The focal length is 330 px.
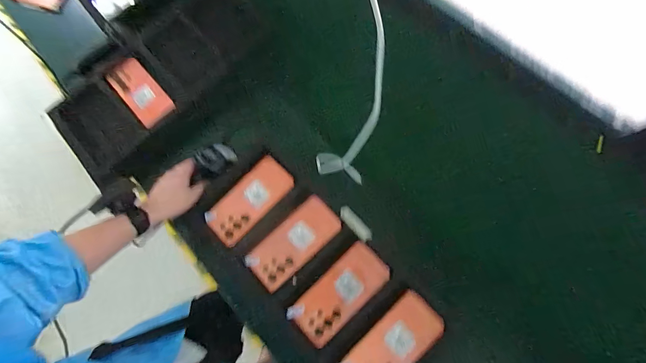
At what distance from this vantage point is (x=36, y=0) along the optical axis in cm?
86.0

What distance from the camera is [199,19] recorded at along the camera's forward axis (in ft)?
2.506

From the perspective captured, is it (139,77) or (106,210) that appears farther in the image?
(139,77)

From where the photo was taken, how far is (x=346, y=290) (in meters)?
0.563

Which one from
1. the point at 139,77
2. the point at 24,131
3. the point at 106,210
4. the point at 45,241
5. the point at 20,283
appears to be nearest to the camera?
the point at 20,283

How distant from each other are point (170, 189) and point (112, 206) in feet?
0.332

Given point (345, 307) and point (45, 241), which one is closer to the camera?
point (45, 241)

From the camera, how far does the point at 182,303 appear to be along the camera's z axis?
701 mm

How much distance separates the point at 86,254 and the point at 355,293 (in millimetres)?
414

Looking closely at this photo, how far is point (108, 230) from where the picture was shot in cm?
48.5

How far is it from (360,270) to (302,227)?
0.126 m

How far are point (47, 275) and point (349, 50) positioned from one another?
64.6cm

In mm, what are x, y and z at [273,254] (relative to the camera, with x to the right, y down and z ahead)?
(-89, 130, 585)

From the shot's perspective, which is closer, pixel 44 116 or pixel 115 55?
pixel 115 55

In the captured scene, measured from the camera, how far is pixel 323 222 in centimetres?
59.0

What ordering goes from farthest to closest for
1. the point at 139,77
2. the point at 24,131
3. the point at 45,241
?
1. the point at 24,131
2. the point at 139,77
3. the point at 45,241

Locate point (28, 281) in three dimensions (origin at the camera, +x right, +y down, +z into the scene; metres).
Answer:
(-0.348, 0.119, 0.386)

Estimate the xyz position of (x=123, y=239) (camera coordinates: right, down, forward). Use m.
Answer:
(-0.308, 0.090, 0.504)

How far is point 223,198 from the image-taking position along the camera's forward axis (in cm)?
62.0

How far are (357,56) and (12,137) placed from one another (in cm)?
185.0

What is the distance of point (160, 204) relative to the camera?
1.885 feet

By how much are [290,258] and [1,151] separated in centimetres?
187.8

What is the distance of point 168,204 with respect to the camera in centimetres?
58.0
